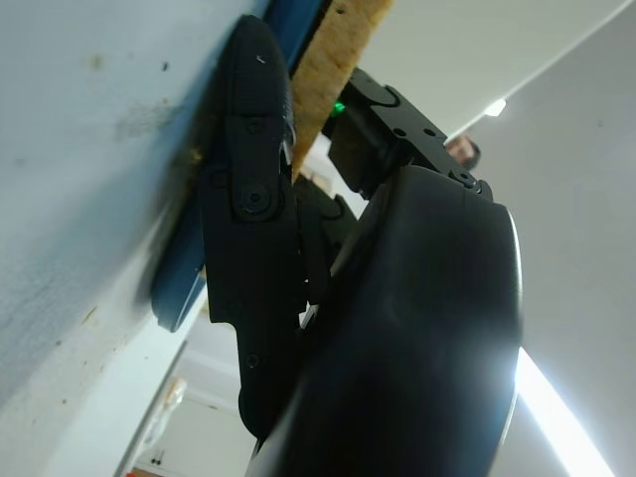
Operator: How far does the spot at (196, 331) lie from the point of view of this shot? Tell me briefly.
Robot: From where the picture was taken, the spot at (196, 331) is about 392.8 cm away.
